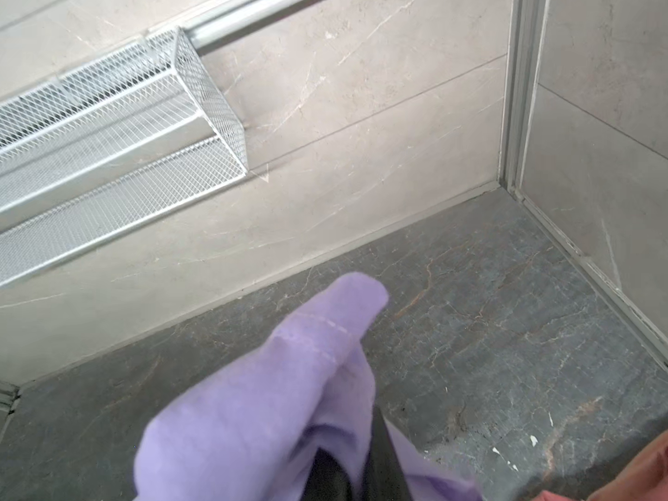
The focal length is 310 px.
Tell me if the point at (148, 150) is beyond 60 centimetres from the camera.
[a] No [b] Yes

[a] No

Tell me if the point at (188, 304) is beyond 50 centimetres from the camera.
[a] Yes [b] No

[a] Yes

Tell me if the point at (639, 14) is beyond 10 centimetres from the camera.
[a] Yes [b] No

[a] Yes

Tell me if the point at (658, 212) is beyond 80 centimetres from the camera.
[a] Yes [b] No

[b] No

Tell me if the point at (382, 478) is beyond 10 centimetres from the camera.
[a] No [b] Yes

[a] No

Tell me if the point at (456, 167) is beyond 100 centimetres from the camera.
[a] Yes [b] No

[b] No

